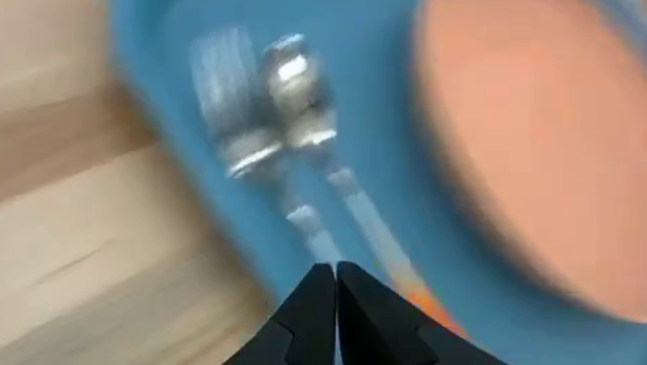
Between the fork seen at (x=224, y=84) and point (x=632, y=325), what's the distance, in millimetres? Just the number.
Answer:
294
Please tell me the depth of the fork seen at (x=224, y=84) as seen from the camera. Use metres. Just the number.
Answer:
0.204
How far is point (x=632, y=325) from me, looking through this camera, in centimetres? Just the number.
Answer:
29.3
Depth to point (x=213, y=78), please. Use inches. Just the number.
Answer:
8.0
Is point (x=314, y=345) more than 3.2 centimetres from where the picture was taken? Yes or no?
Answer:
Yes
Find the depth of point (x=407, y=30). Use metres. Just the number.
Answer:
0.300
